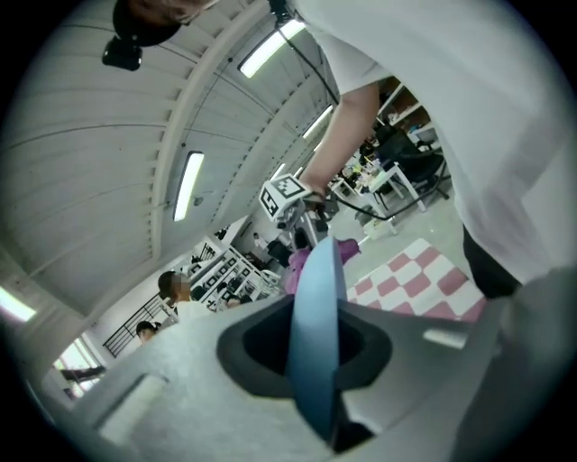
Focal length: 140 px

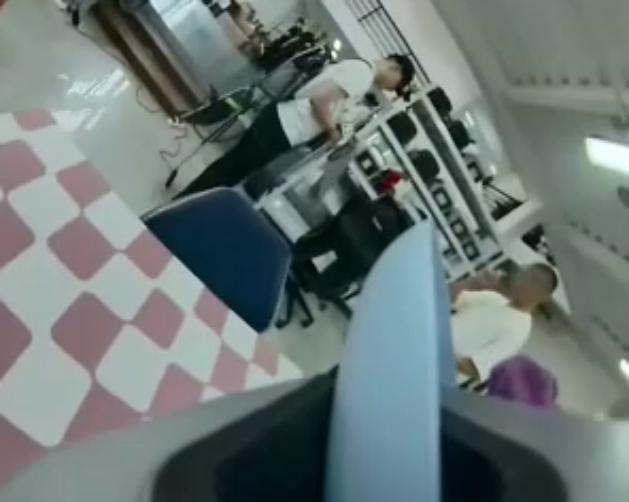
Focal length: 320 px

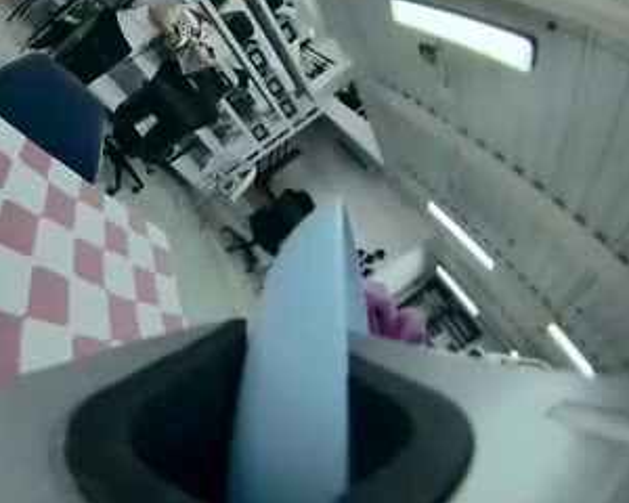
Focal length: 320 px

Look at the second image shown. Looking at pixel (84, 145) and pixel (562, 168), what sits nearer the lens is pixel (84, 145).
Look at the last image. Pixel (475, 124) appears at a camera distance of 10.0 ft.
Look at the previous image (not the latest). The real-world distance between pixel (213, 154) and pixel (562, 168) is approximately 12.4 ft.
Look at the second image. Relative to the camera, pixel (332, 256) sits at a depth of 6.8 ft.
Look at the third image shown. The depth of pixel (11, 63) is 1.4 ft.
